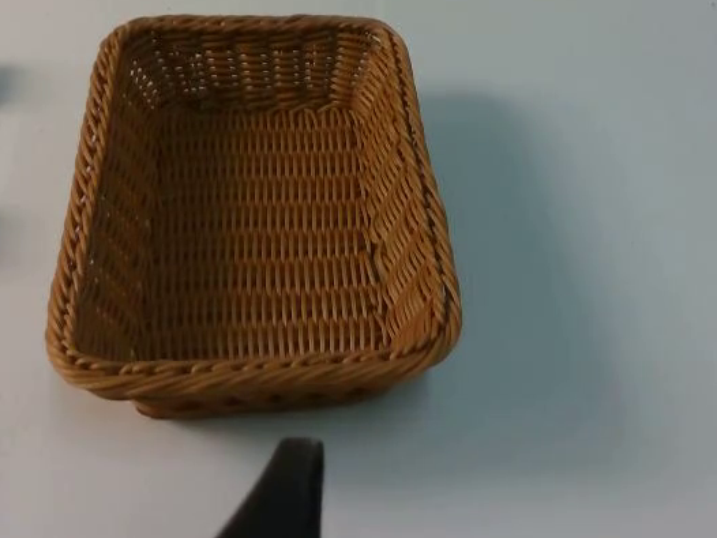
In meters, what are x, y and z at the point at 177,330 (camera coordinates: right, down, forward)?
(-0.100, 0.034, 0.461)

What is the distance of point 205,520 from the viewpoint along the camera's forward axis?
0.397 meters

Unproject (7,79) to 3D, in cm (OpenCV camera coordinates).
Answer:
(-25.6, -13.8, 61.2)

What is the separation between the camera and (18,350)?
0.457 m

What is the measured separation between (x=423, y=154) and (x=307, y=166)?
0.347ft

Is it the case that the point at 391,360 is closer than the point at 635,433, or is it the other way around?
the point at 391,360

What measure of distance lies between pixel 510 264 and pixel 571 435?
0.393 feet

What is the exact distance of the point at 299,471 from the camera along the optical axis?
102 mm

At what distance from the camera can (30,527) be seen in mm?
391

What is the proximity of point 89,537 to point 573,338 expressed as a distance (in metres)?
0.278

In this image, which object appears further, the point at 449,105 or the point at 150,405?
the point at 449,105

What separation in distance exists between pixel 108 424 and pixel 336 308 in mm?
137

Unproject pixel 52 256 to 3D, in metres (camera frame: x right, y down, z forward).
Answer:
(-0.184, -0.007, 0.503)

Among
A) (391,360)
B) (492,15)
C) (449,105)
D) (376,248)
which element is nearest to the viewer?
(391,360)

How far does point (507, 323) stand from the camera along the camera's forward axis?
48.3 centimetres

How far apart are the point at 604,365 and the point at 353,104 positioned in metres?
0.253

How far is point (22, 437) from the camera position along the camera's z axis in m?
0.422

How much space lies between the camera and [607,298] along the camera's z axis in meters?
0.499

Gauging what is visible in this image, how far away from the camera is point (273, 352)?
17.89 inches

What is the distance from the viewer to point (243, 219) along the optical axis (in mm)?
520

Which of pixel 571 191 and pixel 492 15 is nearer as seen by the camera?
pixel 571 191

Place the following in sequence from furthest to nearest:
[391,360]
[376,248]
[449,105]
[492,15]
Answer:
1. [492,15]
2. [449,105]
3. [376,248]
4. [391,360]

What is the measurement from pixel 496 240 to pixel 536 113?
0.447 ft
